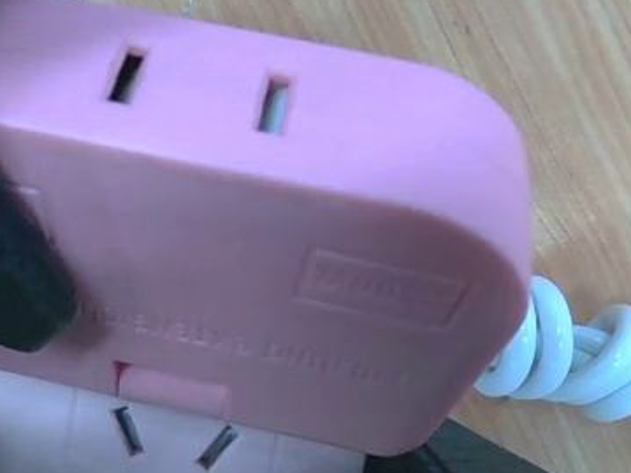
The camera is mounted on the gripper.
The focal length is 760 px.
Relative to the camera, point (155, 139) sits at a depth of 0.059 meters.
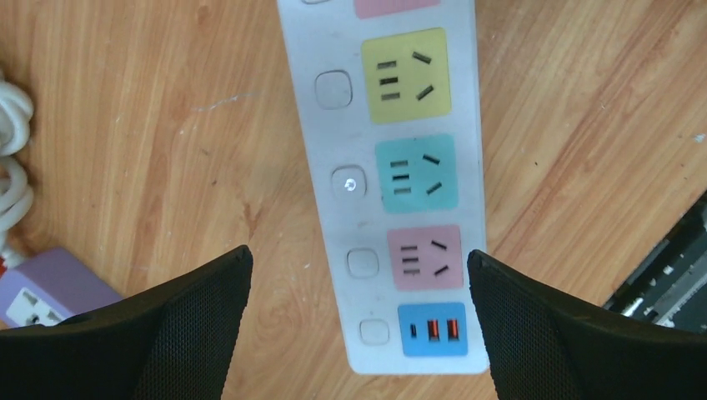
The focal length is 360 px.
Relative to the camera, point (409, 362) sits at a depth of 0.196 meters.
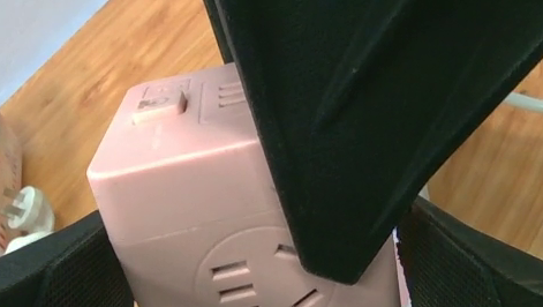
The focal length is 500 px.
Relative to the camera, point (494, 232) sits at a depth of 0.261 meters.
